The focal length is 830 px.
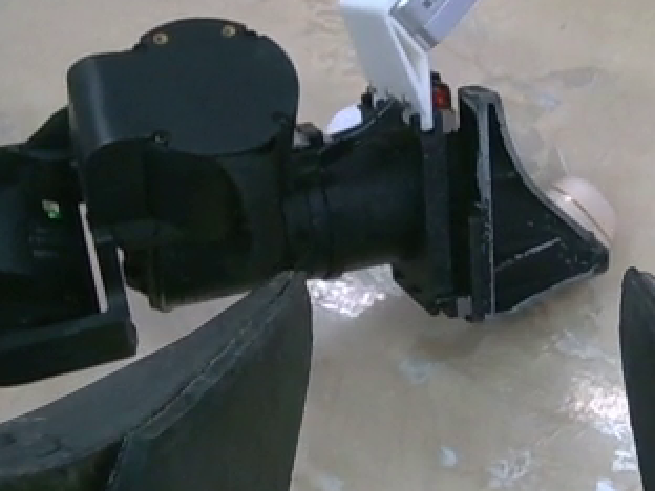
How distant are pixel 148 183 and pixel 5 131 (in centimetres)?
32.2

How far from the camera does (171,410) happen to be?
0.293 feet

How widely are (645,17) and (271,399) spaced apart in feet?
1.361

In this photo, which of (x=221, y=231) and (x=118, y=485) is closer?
(x=118, y=485)

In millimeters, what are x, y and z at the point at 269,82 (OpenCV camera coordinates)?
(-19, -56, 287)

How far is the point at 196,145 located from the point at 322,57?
258 mm

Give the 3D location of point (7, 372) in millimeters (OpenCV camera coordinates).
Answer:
(-109, 43, 311)

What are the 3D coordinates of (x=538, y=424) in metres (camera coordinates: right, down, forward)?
(0.103, 0.088, 0.400)

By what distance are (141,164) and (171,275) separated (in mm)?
60

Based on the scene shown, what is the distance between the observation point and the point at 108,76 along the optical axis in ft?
0.897

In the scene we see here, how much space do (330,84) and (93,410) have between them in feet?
1.408

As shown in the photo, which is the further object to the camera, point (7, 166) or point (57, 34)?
point (57, 34)

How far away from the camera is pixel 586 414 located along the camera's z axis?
0.394 metres

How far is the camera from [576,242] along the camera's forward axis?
38.4 cm

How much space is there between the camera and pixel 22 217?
0.973ft

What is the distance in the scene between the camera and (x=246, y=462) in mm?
112

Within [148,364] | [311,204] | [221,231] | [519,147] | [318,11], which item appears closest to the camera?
[148,364]

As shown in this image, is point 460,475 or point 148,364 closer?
point 148,364

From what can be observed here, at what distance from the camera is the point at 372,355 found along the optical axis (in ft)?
1.436

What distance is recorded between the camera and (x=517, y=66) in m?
0.471

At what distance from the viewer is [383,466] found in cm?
41.6

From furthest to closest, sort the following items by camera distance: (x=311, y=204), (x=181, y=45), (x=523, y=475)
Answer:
(x=523, y=475), (x=311, y=204), (x=181, y=45)

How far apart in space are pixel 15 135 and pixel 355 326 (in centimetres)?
26.5
